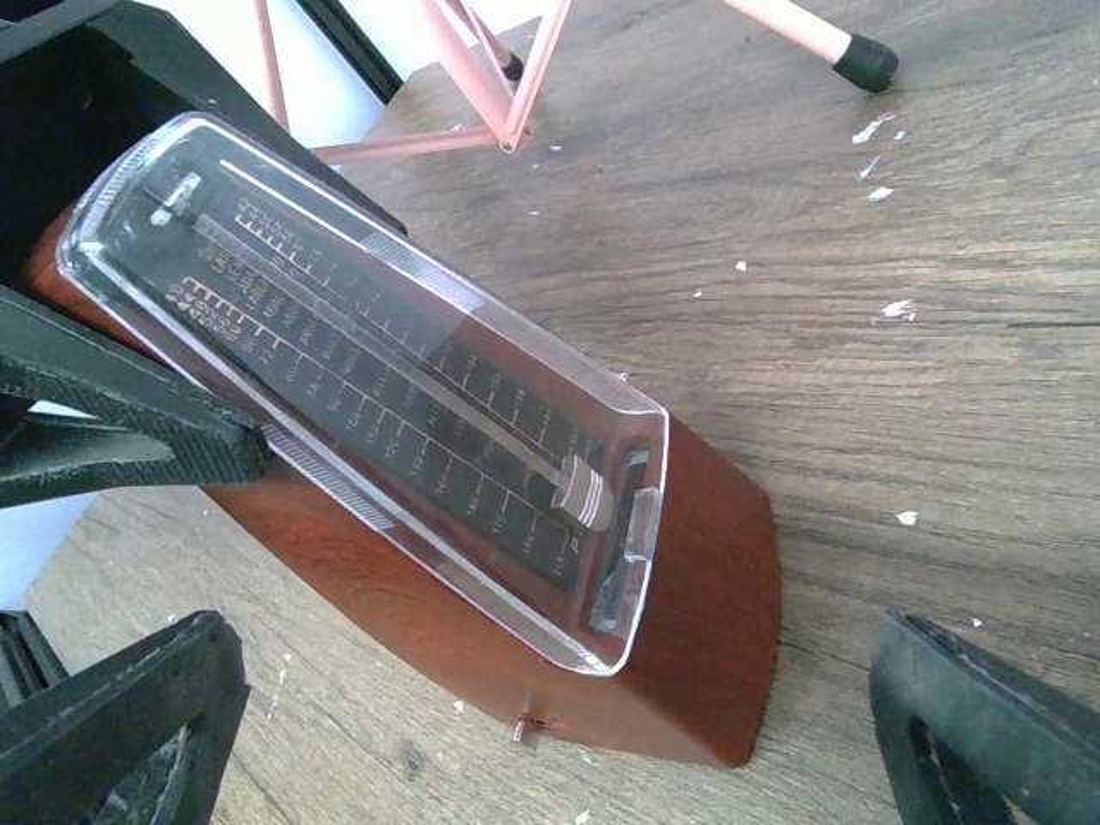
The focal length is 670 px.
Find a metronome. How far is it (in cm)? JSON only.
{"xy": [494, 506], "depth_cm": 13.6}
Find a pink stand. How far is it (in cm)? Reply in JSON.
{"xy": [502, 102], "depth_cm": 41.1}
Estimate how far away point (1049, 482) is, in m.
0.19
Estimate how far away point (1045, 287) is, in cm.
22.1
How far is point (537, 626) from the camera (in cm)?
14.1
